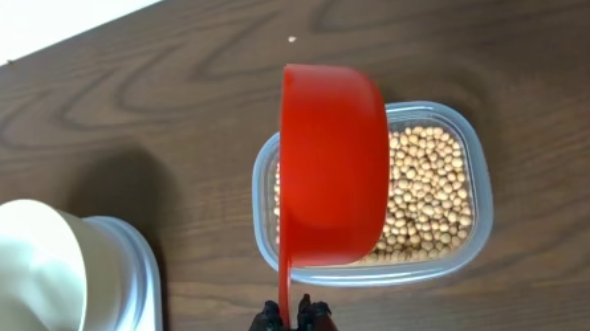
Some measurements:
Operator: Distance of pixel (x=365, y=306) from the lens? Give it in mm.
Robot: ~344 mm.
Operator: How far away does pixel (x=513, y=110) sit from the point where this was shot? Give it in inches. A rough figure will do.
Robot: ~13 in.
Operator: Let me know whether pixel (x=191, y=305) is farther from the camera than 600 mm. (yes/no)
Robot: No.
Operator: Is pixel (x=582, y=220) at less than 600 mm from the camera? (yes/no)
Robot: Yes.
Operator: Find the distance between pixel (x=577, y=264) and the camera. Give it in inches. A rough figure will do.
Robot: ~12 in.
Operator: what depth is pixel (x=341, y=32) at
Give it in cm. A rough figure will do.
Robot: ~40 cm.
